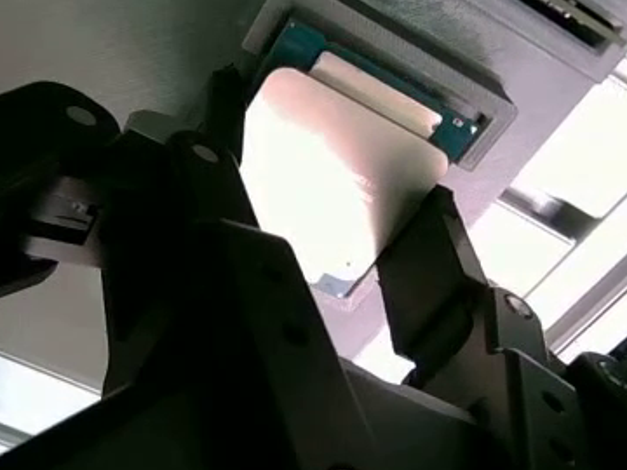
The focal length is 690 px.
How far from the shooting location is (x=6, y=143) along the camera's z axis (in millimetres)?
92

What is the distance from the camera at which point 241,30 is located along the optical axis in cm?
14.5

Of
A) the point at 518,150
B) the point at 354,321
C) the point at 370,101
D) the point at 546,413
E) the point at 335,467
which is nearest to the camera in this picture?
the point at 335,467

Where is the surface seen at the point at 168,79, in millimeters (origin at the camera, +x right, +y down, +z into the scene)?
(-32, -35, 151)

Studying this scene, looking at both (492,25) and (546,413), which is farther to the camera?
(492,25)

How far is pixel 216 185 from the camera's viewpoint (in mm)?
107

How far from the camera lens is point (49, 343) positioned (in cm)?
19.5

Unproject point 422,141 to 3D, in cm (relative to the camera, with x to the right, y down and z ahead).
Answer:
(2.2, -1.9, 14.4)

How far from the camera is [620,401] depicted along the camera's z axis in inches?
4.16

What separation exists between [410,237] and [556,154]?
49mm

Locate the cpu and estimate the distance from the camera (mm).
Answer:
(321, 216), 151 mm

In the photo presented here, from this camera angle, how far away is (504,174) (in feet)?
0.550

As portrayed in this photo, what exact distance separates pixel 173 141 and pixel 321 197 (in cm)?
4.3

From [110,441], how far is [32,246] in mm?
48

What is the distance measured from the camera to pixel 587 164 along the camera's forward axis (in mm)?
175

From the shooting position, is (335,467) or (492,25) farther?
(492,25)

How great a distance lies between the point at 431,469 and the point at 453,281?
5.3 centimetres

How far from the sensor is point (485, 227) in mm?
184
